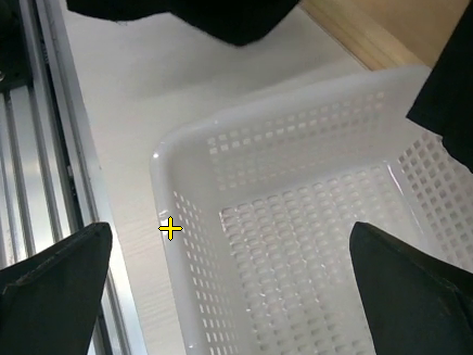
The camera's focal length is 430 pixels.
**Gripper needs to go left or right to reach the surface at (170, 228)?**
Left

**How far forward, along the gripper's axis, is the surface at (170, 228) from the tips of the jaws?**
0.095m

